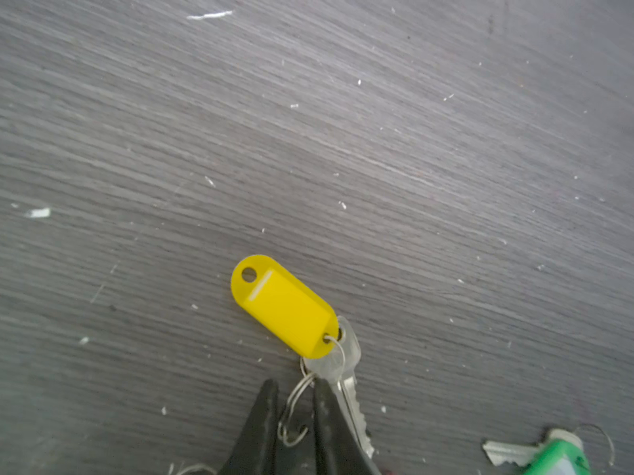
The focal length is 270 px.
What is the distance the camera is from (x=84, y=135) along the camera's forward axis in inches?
4.04

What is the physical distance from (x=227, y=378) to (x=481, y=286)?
128 millimetres

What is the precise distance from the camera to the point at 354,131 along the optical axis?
0.467ft

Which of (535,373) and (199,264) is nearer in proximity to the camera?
(199,264)

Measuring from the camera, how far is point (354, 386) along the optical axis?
11.0 cm

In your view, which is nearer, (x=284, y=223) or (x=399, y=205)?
(x=284, y=223)

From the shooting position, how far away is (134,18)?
0.121m

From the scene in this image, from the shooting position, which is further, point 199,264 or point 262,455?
point 199,264

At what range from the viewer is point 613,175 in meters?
0.197

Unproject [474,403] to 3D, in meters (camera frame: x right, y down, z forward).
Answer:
(0.071, 0.070, 0.125)

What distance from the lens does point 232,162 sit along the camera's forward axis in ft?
0.388

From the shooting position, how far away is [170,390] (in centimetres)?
9.1

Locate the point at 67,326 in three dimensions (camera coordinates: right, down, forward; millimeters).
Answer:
(-87, 29, 86)

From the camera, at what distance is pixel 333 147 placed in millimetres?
136

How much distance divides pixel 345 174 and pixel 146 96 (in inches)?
3.81

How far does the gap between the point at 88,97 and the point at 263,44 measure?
8.5 cm

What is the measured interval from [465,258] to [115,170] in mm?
167
